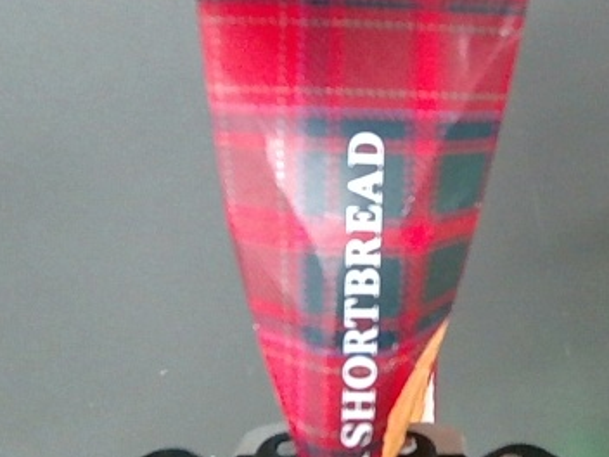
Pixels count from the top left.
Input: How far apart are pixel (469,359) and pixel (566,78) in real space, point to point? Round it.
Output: Looks like 11 inches.
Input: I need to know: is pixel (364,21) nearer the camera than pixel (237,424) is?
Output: yes
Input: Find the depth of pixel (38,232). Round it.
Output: Estimated at 24 inches.
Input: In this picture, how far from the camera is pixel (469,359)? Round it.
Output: Close to 25 inches.
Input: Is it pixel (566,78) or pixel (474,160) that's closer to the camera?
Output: Pretty sure it's pixel (474,160).
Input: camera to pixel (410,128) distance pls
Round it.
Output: It's about 3 inches away.
